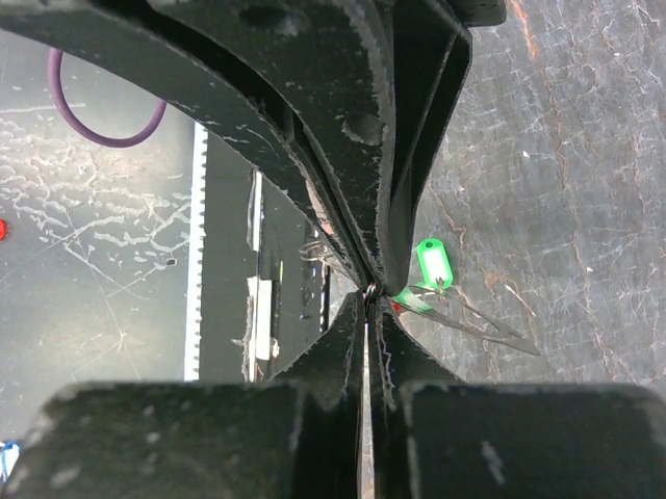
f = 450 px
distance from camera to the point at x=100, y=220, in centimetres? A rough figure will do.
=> Close to 44 cm.
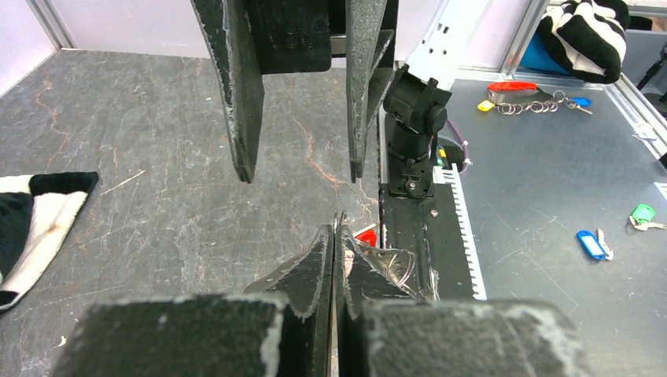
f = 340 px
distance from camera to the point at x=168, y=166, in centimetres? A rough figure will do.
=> Close to 54 cm.
